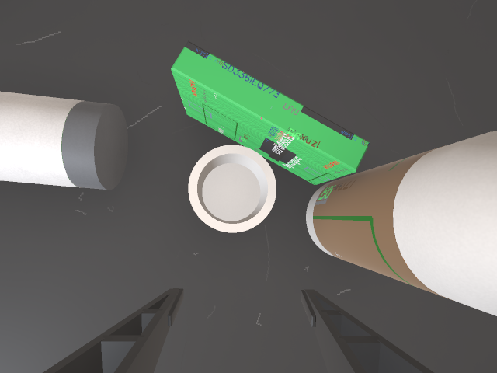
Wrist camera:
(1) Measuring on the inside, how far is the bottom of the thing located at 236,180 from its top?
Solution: 26 mm
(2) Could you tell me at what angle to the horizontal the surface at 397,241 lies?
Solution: 89 degrees
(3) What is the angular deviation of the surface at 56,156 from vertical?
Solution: 62 degrees
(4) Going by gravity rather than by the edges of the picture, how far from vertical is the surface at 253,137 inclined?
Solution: 0 degrees
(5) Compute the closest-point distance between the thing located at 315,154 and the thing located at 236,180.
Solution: 6 mm
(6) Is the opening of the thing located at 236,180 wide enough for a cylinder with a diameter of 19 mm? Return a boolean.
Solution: true
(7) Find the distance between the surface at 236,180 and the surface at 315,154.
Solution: 64 mm
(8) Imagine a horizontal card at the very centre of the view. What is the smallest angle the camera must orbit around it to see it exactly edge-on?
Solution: 82 degrees
